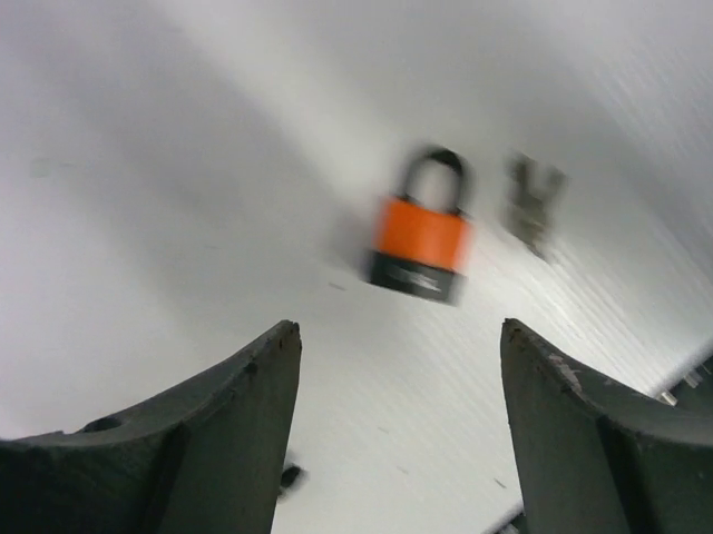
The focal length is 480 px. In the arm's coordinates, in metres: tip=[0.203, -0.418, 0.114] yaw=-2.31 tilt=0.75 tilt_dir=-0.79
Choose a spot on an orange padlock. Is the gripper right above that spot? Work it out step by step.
Orange padlock: at (422, 234)
Where the gripper would land: (392, 285)
Error right in the image ≈ 0.015 m
Error up in the image ≈ 0.024 m
Image right, in the arm's axes = (cos(yaw), sin(yaw)) = (cos(-2.31), sin(-2.31)) = (-0.674, -0.739)
Image up, in the arm's axes = (-sin(yaw), cos(yaw)) = (0.739, -0.674)
Move = error right * image right + error up * image up = 0.015 * (-0.674, -0.739) + 0.024 * (0.739, -0.674) = (0.008, -0.027) m
Goal = tip + move = (0.203, -0.418) + (0.008, -0.027) = (0.211, -0.445) m
Length of the move = sqrt(0.008^2 + (-0.027)^2) = 0.028 m
Lined up (within 0.02 m)? 0.028 >= 0.02, so no
